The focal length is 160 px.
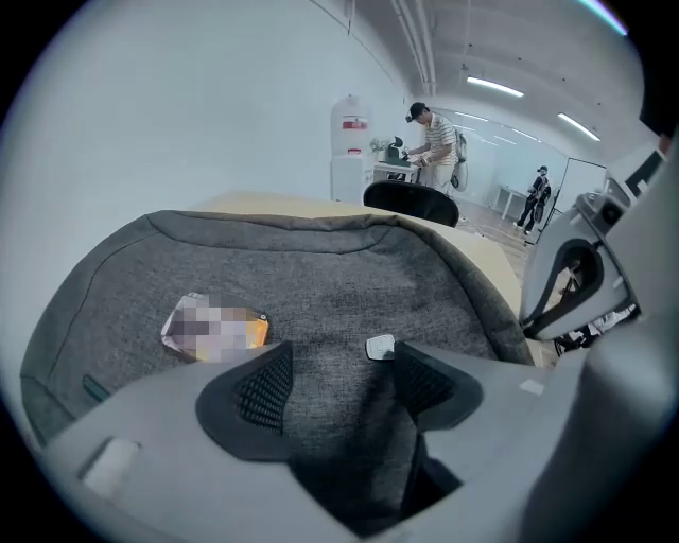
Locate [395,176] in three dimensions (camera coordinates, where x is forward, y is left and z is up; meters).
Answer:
(1.871, -0.711, 1.207)

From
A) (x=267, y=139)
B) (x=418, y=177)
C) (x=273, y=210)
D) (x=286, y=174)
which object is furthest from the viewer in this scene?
(x=418, y=177)

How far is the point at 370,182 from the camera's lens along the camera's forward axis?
4.411 feet

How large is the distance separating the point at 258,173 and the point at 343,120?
0.816 meters

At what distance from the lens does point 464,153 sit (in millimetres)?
1472

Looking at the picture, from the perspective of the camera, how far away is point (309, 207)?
404 mm

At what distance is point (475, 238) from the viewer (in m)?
0.314

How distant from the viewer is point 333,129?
3.367 feet

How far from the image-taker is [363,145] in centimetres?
108.1

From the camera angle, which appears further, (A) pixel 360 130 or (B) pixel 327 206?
(A) pixel 360 130

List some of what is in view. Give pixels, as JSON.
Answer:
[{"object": "grey fabric", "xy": [371, 424]}]

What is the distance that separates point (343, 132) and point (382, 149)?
116.7 cm

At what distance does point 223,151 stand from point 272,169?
0.296 m

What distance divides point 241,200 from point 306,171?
691 mm

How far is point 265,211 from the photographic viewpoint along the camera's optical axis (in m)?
0.388

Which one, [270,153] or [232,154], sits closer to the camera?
[232,154]

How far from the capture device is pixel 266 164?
2.397ft

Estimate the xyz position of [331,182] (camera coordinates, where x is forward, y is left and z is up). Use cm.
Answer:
(130.3, 8.1, 75.1)
